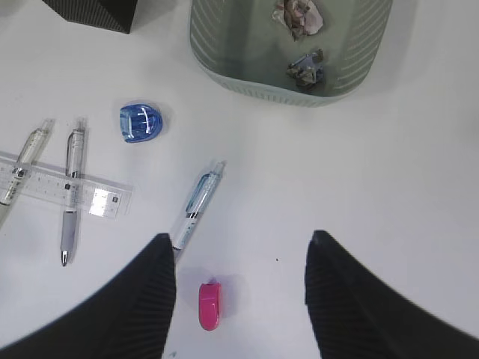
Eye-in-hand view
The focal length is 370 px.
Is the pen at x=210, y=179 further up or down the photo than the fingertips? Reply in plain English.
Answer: The pen at x=210, y=179 is further up in the photo.
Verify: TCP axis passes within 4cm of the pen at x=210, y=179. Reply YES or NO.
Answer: NO
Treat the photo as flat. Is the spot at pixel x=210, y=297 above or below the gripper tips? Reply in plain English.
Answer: The spot at pixel x=210, y=297 appears below the gripper tips in the photo.
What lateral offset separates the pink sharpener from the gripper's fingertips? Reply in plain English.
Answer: The side offset from the fingertips to the pink sharpener works out to 2.2cm left.
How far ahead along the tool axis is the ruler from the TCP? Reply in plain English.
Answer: The fingertips would come level with the ruler after a forward move of 23.5cm.
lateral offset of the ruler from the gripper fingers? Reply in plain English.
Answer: Taken left-right from the claw, the ruler is located 13.5cm left.
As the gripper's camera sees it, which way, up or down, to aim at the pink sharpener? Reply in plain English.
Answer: To point right at the pink sharpener, the image-frame shift for the gripper is down.
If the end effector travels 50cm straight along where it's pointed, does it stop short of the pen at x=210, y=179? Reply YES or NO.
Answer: NO
